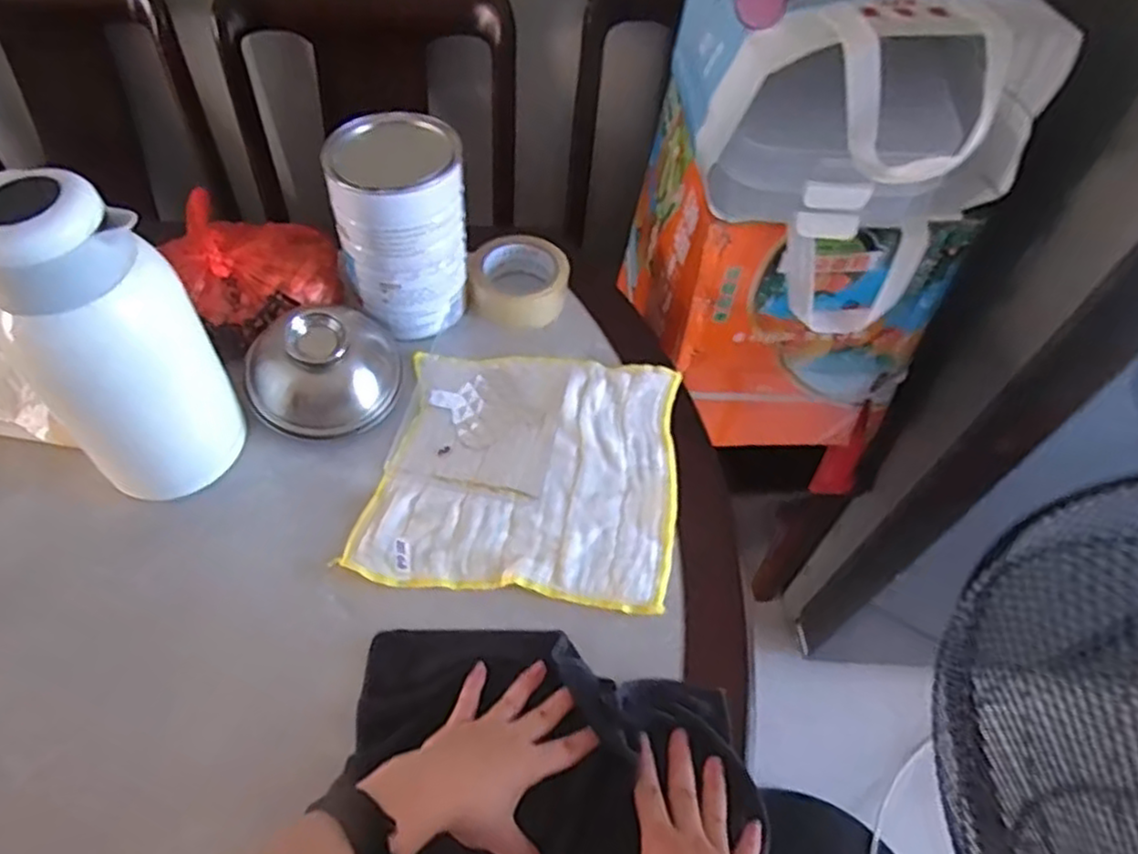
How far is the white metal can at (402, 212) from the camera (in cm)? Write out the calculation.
Endpoints: (388, 112), (400, 340)
True size ≈ 23.0 cm
Size in the image = sqrt((400 - 388)^2 + (340 - 112)^2) = 228 px
Focal length ≈ 700 px
Distance = focal length * true size / size in the image = 700 * 23.0 / 228 = 70.6 cm
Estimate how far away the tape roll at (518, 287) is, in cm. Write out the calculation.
Endpoints: (467, 281), (568, 281)
True size ≈ 11.1 cm
Size in the image = 568 - 467 = 101 px
Distance = focal length * true size / size in the image = 700 * 11.1 / 101 = 76.9 cm
